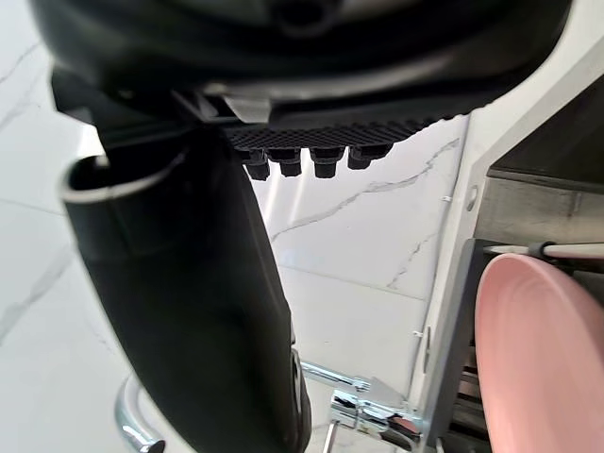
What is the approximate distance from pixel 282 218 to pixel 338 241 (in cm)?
10.5

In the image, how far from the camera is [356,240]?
45.5 centimetres

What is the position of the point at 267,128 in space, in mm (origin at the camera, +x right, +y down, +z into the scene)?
(-8, -21, 58)

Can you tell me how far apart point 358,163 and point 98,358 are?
2.417 ft

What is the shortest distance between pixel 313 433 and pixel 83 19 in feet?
1.782

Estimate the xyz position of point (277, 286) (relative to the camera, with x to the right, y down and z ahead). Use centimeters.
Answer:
(-0.7, 1.3, 7.1)

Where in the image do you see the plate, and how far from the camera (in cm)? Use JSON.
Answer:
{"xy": [546, 359], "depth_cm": 16.4}

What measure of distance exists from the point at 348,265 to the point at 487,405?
257 mm

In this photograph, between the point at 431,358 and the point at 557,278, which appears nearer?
the point at 557,278

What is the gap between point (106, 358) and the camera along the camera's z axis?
1.982 feet

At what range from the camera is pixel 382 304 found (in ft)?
1.442

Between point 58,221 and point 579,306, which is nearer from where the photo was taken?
point 579,306

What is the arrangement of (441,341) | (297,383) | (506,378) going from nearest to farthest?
(297,383) < (506,378) < (441,341)

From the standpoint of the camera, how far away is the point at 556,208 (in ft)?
0.809

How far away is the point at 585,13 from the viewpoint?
0.161 m

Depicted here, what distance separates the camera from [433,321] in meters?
0.385

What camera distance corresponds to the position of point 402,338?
1.407 feet

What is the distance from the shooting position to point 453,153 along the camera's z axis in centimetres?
42.2
